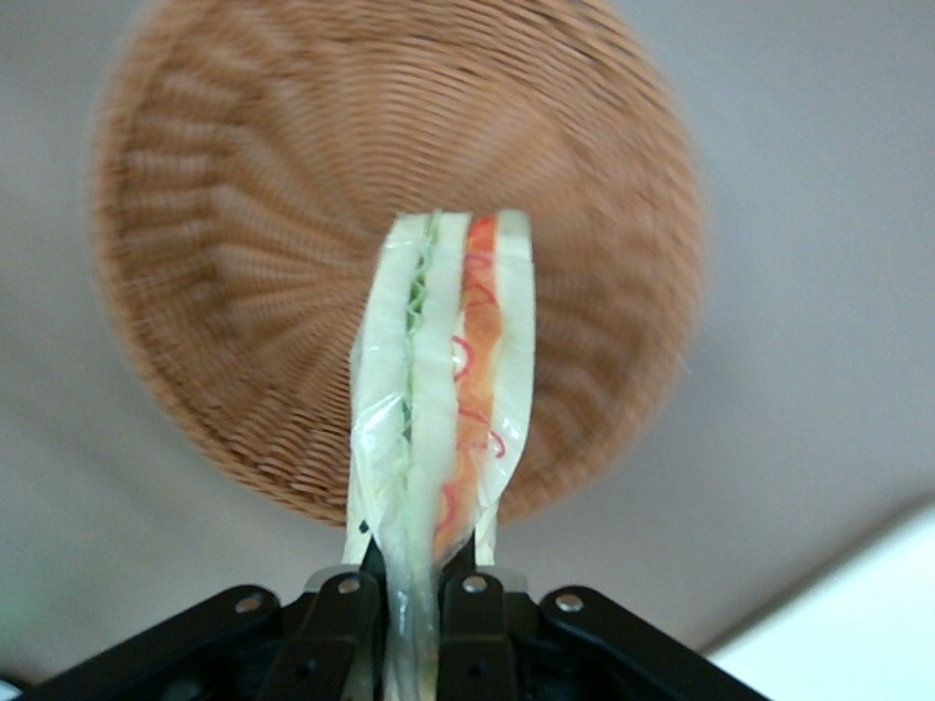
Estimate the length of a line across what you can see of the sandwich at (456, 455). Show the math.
Actual size ≈ 4.2 cm
Opposite edges: (350, 451), (521, 458)
Size in pixels = √((521 − 350)² + (458 − 451)²) = 171 px
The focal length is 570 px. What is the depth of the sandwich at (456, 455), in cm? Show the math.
Depth = focal length × actual size / size in pixels = 570 × 4.2 / 171 = 14.0 cm
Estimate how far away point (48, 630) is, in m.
0.466
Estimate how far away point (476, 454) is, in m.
0.138
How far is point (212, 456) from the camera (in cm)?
31.2
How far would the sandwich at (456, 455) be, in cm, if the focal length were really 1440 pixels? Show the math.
Depth = focal length × actual size / size in pixels = 1440 × 4.2 / 171 = 35.4 cm
